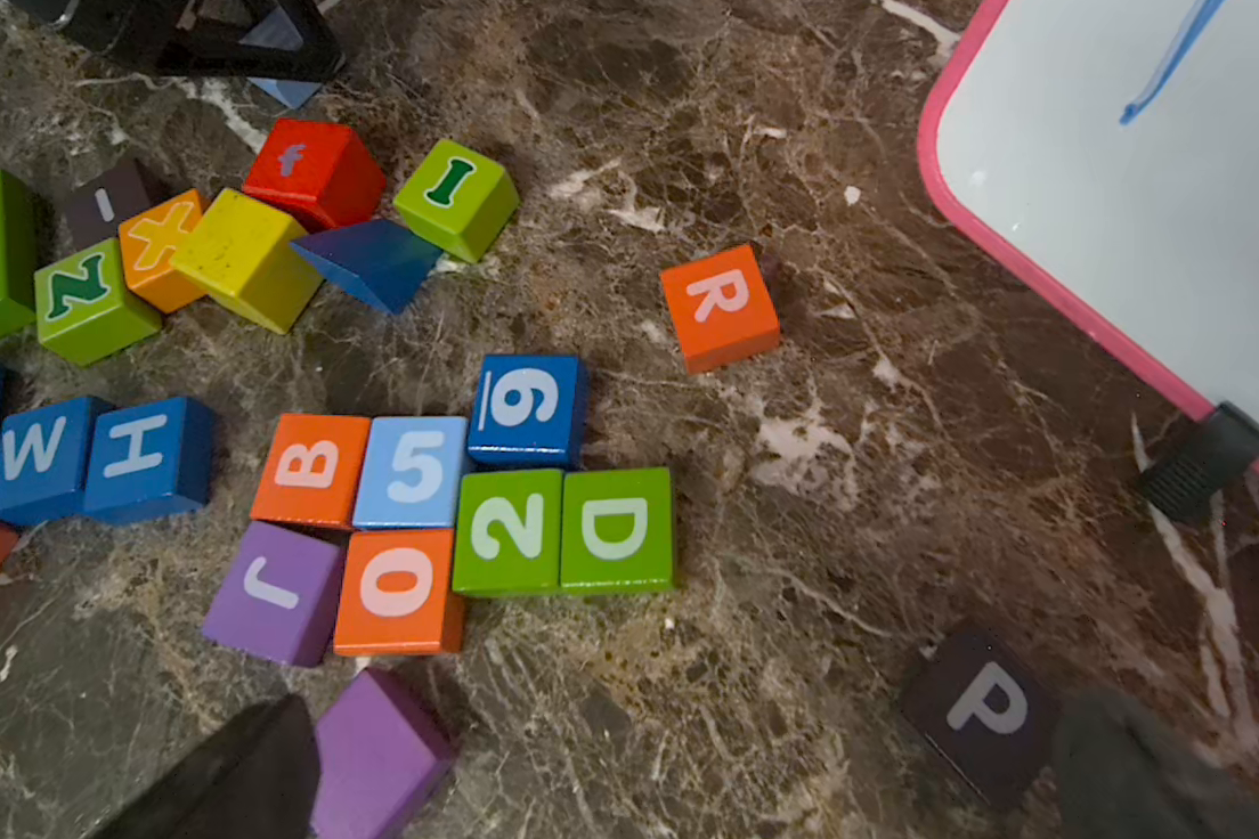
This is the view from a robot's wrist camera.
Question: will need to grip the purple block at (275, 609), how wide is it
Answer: About 3.2 centimetres, judging by the image.

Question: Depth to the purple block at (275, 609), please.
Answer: It's roughly 20.7 centimetres from the lens.

